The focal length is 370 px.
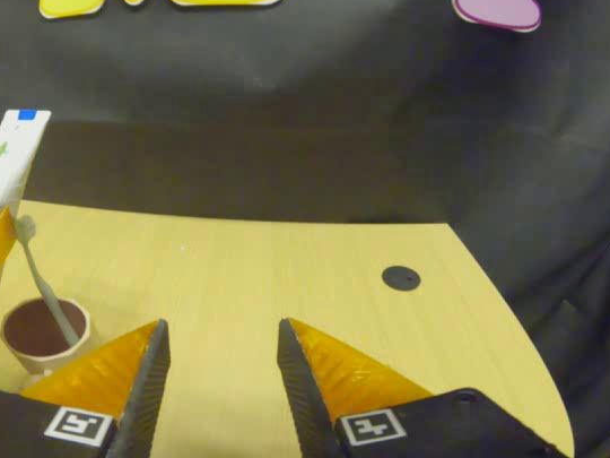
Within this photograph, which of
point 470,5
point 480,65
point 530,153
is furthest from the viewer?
point 530,153

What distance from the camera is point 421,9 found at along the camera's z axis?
341mm

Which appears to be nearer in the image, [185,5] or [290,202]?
[185,5]

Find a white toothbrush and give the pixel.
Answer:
(36, 278)

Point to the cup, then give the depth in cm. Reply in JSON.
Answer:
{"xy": [45, 338], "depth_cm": 25.1}

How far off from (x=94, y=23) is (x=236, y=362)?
49.1 cm

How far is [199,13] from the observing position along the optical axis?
34.0 centimetres

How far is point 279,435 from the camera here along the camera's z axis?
27.1 cm

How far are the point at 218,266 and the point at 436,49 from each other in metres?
0.417

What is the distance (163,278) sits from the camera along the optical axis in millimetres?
419

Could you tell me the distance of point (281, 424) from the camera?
0.282m

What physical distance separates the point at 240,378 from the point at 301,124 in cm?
34.1

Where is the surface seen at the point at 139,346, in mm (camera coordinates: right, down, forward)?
(-58, 53, 119)

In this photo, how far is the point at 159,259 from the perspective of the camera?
446 millimetres

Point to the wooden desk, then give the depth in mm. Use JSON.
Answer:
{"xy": [226, 284], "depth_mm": 430}

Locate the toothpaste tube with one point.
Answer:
(9,165)

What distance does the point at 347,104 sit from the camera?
425 mm

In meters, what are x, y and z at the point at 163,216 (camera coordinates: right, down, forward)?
(-0.218, -0.018, 0.529)

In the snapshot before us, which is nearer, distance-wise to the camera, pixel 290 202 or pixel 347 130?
pixel 347 130

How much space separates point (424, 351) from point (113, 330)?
33.6 cm

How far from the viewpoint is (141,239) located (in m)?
0.475
